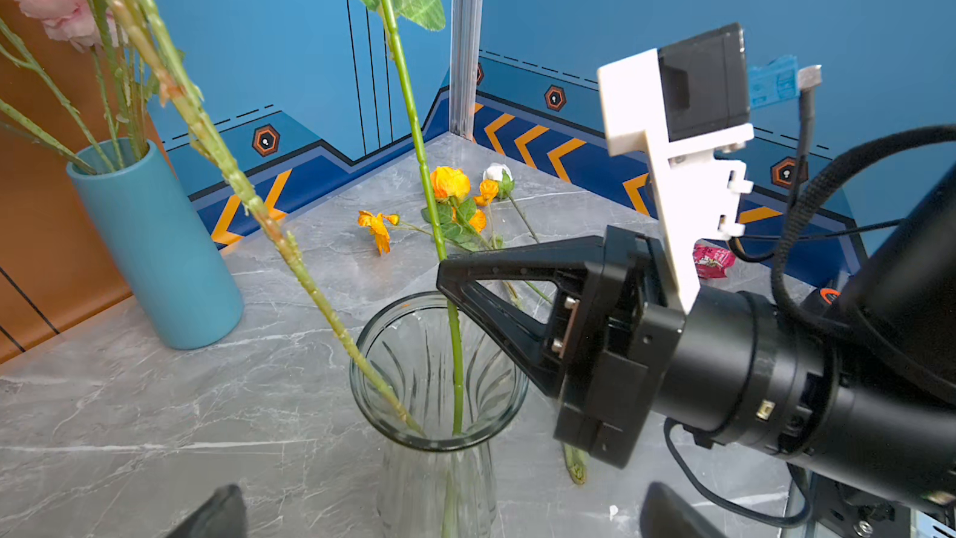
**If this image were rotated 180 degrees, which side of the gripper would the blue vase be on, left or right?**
right

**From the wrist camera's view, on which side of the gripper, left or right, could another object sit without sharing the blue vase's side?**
right

